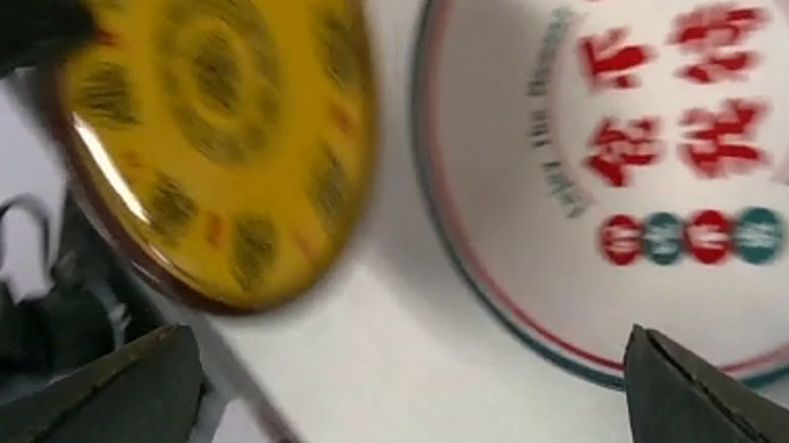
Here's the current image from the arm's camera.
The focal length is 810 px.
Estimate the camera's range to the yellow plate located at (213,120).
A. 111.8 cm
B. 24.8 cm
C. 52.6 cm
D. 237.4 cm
B

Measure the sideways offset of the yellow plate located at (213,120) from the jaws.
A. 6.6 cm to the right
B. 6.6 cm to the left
B

